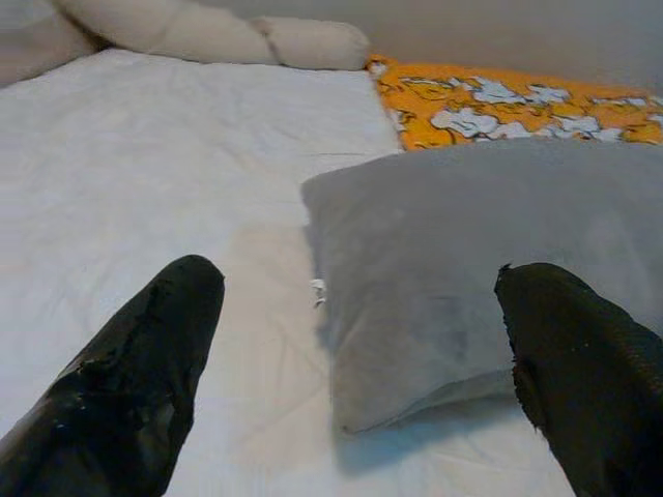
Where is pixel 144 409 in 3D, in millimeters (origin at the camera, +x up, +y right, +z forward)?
(-24, -28, 63)

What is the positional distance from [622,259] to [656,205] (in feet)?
0.209

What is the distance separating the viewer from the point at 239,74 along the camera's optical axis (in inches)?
36.28

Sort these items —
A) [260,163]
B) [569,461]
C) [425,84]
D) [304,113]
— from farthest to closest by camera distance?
1. [425,84]
2. [304,113]
3. [260,163]
4. [569,461]

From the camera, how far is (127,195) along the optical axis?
48.4 centimetres

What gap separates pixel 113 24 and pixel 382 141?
0.701 m

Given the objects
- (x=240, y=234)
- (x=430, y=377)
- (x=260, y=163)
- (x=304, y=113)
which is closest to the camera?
(x=430, y=377)

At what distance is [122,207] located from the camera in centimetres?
46.3

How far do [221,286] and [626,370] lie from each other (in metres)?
0.081

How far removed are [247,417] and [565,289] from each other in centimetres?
24.0

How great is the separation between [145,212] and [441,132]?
50.0 centimetres

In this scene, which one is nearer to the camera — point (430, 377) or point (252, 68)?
point (430, 377)

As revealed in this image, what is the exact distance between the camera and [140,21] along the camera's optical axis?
94.4cm

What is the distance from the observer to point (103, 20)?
94.1 cm

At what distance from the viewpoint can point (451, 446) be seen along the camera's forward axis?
271 mm

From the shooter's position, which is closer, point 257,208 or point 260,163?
point 257,208

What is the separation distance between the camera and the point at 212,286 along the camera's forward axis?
0.316 ft

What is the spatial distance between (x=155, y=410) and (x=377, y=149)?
0.636 meters

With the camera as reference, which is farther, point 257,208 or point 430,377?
point 257,208

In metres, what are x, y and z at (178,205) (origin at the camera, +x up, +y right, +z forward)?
(0.046, -0.169, 0.478)

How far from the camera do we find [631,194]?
28.6 cm

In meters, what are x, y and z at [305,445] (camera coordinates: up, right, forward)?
(-0.124, -0.015, 0.263)

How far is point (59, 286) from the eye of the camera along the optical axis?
35.3 centimetres
